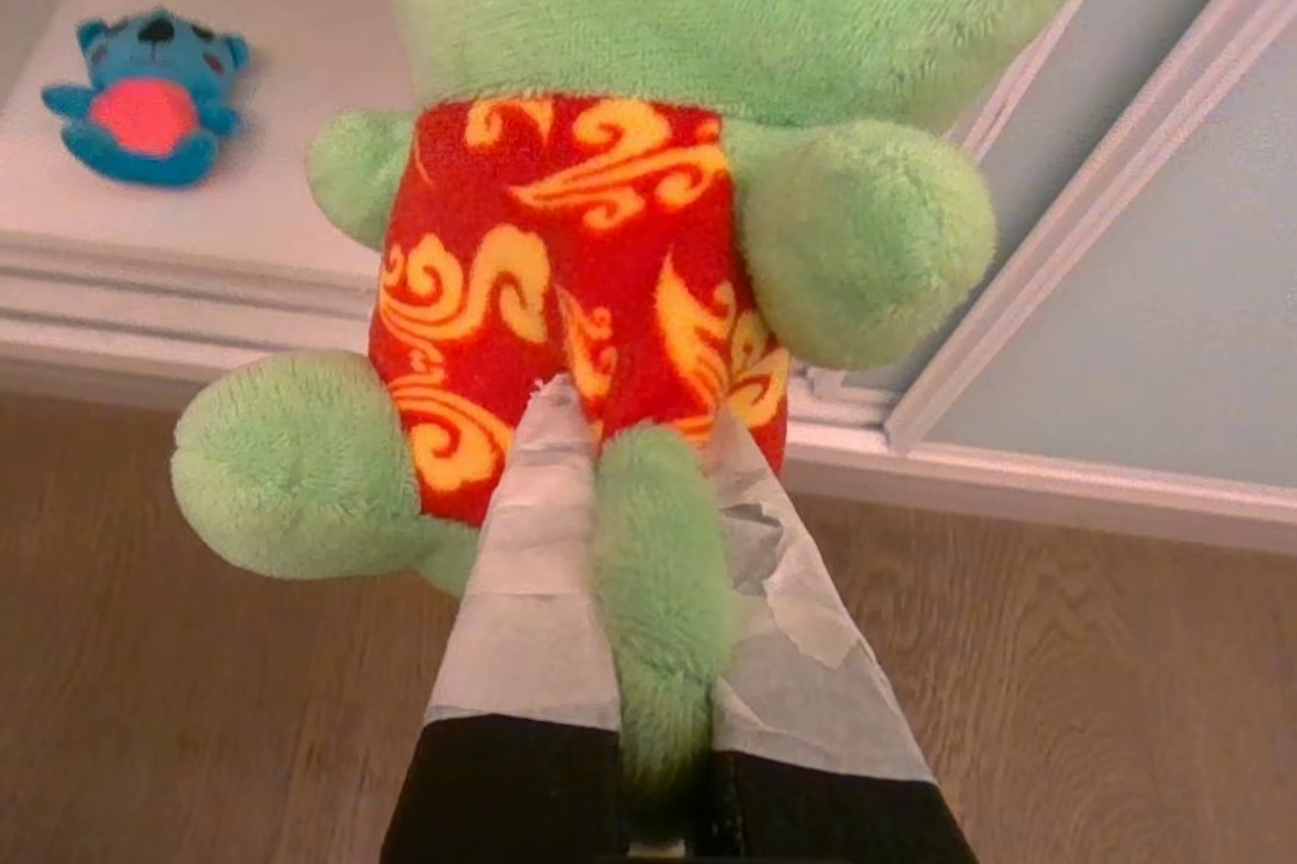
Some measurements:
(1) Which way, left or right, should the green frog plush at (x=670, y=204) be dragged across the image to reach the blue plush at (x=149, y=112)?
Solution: Left.
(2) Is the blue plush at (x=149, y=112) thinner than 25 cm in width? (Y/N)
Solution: Y.
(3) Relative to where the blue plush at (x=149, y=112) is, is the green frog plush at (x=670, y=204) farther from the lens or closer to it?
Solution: Closer.
